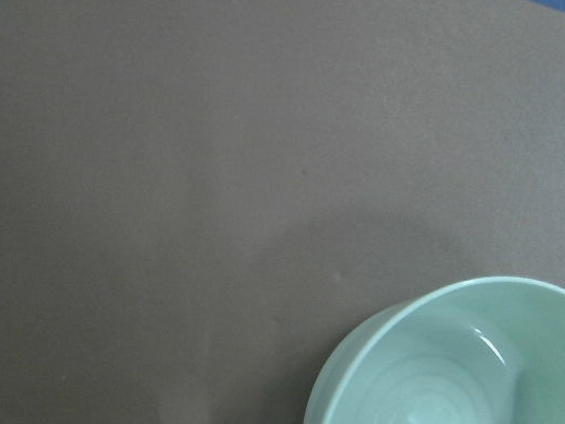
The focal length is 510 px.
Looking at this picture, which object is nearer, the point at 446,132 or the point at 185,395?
the point at 185,395

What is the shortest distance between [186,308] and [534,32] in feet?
0.593

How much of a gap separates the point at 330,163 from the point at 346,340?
0.215 feet

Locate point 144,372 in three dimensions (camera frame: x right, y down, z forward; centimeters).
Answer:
(-4.6, 5.4, 16.8)

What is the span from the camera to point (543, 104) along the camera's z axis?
0.215 meters

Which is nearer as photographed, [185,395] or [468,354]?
[185,395]

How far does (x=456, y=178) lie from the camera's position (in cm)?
20.2

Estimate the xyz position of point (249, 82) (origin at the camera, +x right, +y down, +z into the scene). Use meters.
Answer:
(-0.012, -0.047, 0.185)

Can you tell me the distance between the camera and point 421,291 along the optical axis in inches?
7.72

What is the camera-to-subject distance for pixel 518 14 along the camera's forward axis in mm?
215

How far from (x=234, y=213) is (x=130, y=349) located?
0.190 feet

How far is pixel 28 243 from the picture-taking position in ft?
0.537

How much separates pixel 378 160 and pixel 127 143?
0.303ft

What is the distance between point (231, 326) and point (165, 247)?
1.40 inches

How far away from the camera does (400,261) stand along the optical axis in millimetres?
194

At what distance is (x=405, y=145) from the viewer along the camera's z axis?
0.198 meters

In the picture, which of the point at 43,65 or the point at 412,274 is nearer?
the point at 43,65

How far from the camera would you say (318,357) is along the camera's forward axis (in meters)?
0.184

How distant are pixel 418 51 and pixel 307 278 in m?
0.099

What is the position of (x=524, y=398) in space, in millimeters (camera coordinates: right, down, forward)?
(93, 72, 196)

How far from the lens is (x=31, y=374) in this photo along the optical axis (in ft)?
0.526
